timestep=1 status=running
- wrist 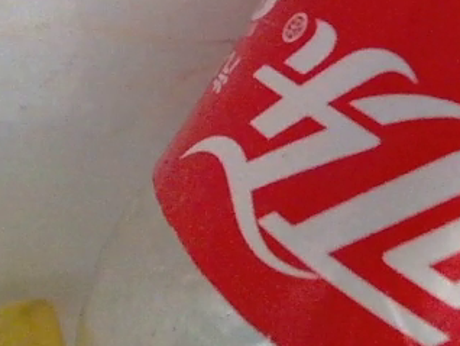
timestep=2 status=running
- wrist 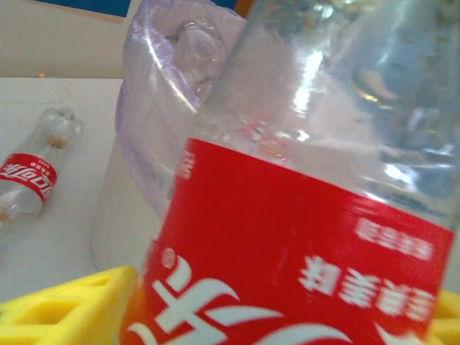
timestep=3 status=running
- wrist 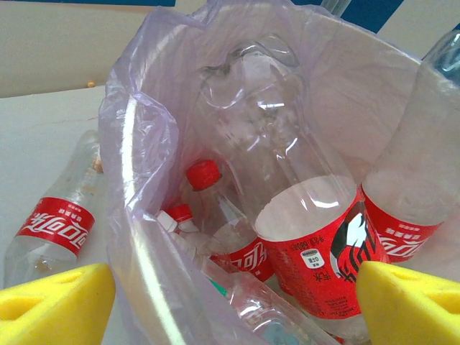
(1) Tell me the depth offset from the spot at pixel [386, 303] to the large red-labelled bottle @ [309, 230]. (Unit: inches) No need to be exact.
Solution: 3 inches
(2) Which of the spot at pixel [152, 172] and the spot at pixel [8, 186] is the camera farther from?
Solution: the spot at pixel [8, 186]
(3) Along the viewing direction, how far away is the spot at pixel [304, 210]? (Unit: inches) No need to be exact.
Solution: 6 inches
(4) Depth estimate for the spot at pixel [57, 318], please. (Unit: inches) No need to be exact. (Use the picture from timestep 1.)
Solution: 4 inches
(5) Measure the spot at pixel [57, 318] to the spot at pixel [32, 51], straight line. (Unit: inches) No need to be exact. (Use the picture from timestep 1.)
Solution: 2 inches
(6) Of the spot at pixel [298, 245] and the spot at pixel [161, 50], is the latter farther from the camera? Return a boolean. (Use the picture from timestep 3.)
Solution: false
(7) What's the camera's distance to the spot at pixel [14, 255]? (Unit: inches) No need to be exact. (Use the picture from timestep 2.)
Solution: 13 inches
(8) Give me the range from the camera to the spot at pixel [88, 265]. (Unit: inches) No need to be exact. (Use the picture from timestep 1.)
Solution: 4 inches
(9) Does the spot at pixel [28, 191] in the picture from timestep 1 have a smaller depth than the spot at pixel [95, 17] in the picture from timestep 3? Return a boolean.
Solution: true
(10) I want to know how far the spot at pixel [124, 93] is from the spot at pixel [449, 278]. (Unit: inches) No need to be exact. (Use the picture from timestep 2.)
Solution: 32 inches
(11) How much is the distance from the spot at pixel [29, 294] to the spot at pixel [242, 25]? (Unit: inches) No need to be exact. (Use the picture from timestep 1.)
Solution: 2 inches
